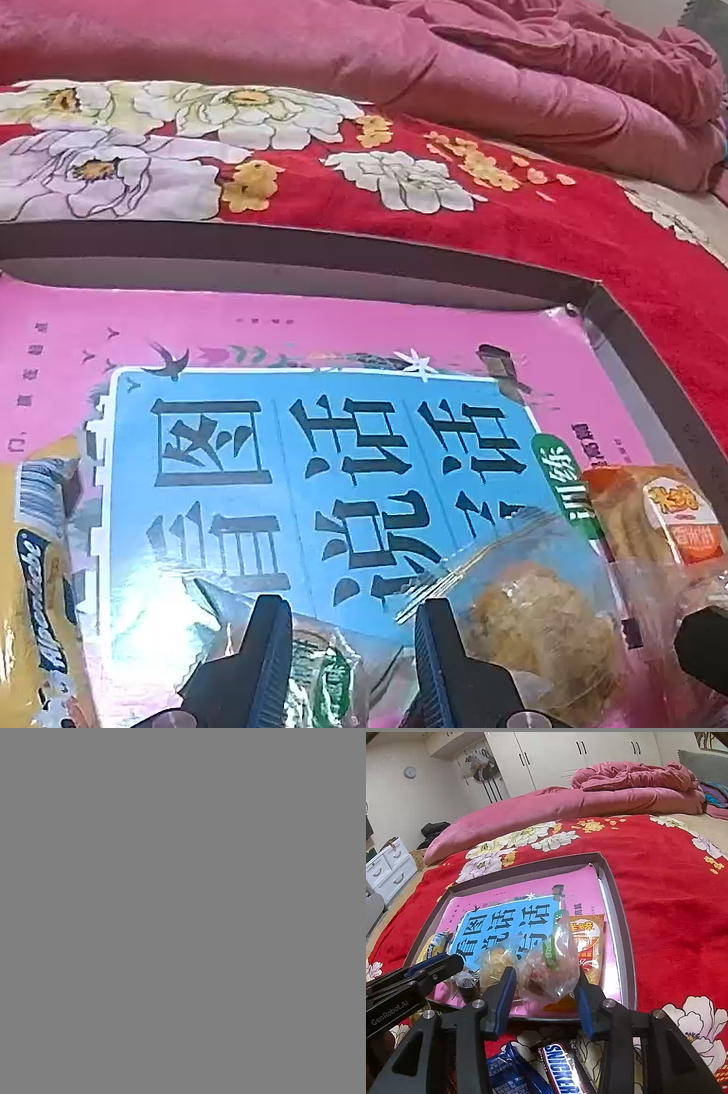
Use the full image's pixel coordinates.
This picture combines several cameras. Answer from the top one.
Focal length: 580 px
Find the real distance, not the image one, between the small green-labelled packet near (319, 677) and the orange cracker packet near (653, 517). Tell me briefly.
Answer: Close to 13.1 cm.
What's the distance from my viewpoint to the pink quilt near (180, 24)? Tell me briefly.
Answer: Approximately 46.8 cm.
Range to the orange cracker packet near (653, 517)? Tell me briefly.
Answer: That's 18.2 cm.
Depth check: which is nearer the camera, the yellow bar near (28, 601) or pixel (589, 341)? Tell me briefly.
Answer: It's the yellow bar near (28, 601).
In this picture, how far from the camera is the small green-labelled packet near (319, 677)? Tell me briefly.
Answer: I'd say 11.5 cm.
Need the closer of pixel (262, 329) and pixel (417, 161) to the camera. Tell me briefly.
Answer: The closer one is pixel (262, 329).
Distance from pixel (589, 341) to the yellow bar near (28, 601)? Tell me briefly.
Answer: Around 27.4 cm, point to point.
